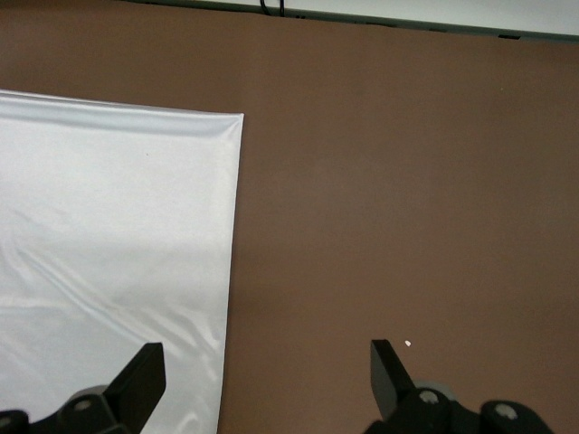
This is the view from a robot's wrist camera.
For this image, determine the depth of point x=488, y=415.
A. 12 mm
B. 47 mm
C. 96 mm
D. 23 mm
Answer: C. 96 mm
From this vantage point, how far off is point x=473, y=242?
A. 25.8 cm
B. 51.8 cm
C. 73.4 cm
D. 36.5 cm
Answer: B. 51.8 cm
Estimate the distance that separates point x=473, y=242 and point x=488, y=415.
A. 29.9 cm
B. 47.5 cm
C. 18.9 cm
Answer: B. 47.5 cm
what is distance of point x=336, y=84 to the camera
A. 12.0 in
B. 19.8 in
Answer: B. 19.8 in
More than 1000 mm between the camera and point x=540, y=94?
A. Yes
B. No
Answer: B. No
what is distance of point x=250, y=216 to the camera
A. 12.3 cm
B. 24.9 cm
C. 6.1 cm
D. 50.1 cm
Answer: D. 50.1 cm
